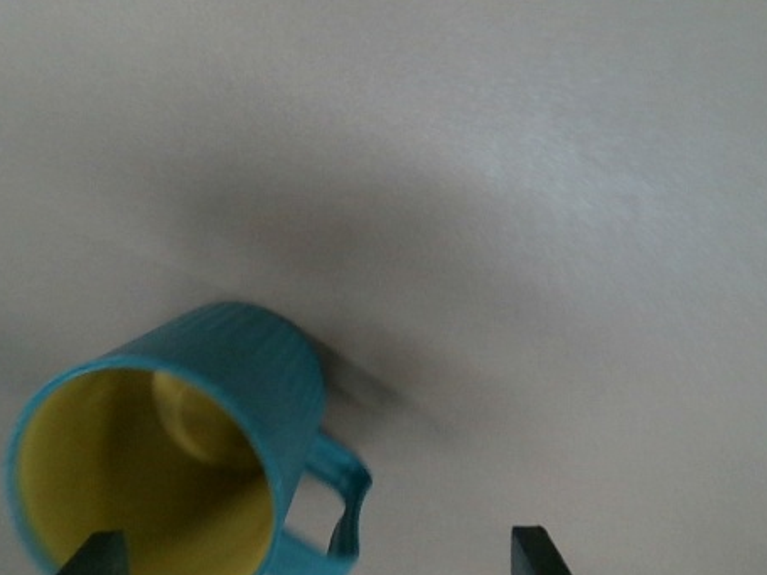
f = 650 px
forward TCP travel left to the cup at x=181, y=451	11.2cm
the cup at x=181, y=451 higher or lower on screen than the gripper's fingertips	higher
